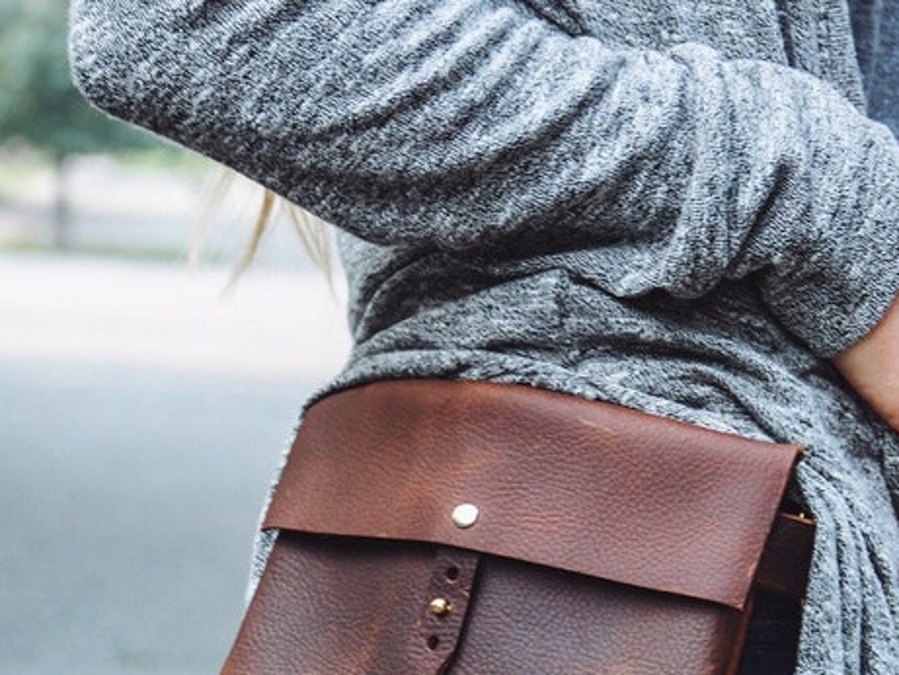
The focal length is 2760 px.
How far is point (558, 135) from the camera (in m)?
1.04
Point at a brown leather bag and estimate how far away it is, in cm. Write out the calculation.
Location: (504, 603)
Opposite edges: (229, 656), (808, 539)
Size in pixels = sqrt((808 - 229)**2 + (656 - 539)**2) = 591 px
Real size ~ 22.5 cm
Distance from the camera = focal length * real size / size in pixels = 2760 * 22.5 / 591 = 105.1 cm
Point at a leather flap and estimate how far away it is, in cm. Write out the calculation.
Location: (537, 484)
Opposite edges: (291, 449), (775, 516)
Size in pixels = sqrt((775 - 291)**2 + (516 - 449)**2) = 489 px
Real size ~ 18.7 cm
Distance from the camera = focal length * real size / size in pixels = 2760 * 18.7 / 489 = 105.5 cm
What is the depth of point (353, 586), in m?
1.09
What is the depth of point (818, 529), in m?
1.04
